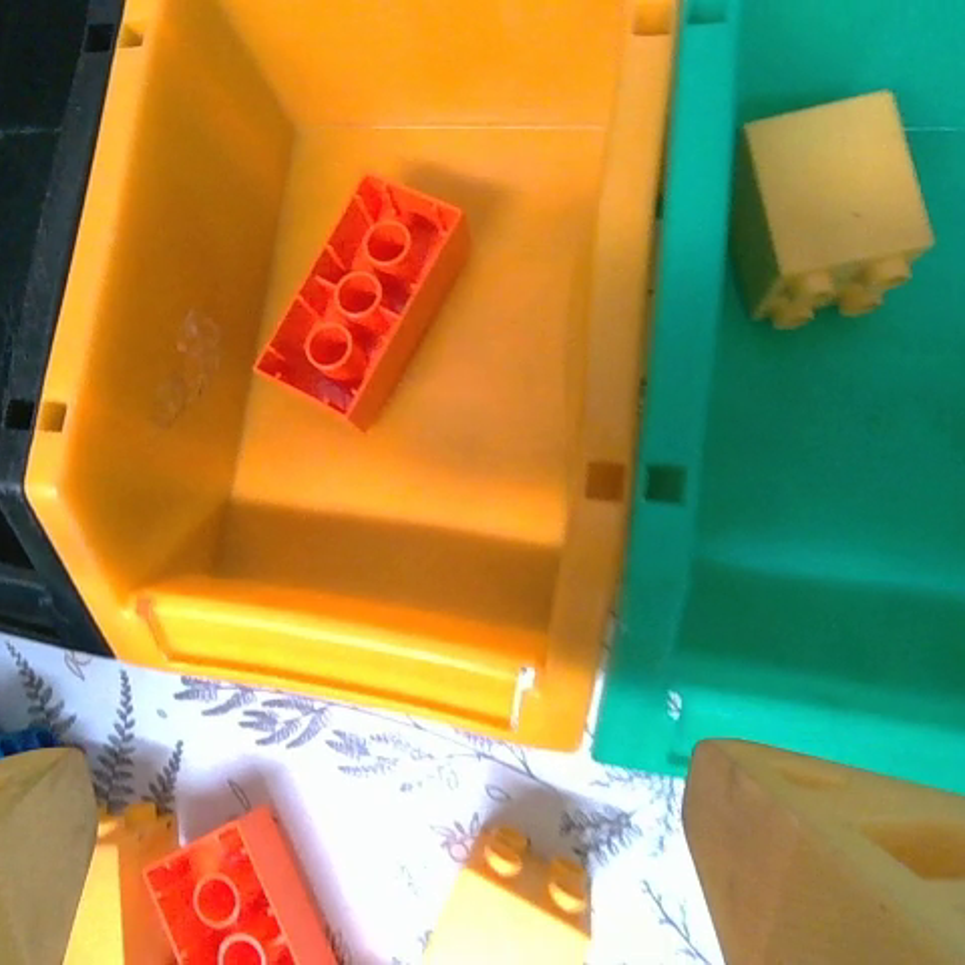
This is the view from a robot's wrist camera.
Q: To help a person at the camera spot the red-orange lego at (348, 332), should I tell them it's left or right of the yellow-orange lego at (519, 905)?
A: Left
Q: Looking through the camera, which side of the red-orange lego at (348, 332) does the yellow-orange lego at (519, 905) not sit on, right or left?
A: Left
